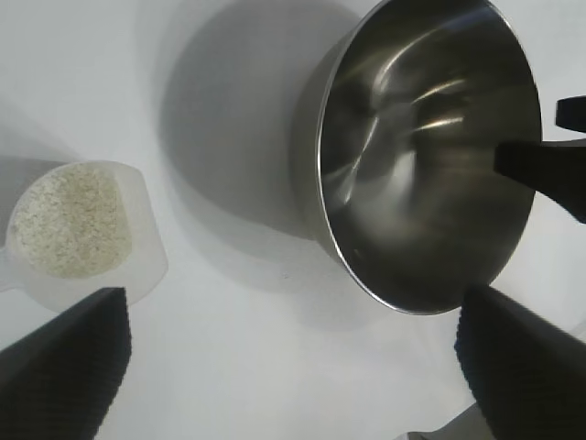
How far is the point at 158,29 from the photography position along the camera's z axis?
0.303 m

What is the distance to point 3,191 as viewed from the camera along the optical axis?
0.263 meters

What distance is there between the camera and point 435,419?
0.473 m

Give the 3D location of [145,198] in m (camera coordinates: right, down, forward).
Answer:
(-0.096, -0.006, 0.297)

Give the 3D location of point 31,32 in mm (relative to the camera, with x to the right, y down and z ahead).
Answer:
(-150, -98, 267)

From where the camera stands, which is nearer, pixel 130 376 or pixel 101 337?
pixel 101 337

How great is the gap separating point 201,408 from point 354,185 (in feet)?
0.654

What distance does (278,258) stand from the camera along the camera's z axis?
0.362m

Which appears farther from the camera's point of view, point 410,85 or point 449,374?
point 449,374

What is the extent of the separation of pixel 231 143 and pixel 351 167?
94 mm

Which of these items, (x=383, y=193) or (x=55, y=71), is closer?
(x=55, y=71)

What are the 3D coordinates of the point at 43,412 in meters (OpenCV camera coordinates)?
(-0.045, 0.036, 0.084)

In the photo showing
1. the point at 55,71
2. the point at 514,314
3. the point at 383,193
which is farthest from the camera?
the point at 383,193

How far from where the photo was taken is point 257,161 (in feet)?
1.129

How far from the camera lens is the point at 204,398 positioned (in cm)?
34.4

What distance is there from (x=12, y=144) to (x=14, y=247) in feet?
0.238

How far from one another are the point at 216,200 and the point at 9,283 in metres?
0.131

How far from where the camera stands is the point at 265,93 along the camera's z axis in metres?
0.343

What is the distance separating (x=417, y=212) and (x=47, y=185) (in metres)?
0.254

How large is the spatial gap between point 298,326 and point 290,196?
4.16 inches

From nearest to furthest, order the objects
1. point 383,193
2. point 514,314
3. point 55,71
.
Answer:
1. point 514,314
2. point 55,71
3. point 383,193

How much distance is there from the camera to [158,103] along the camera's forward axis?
307 millimetres

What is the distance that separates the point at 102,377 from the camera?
0.353ft
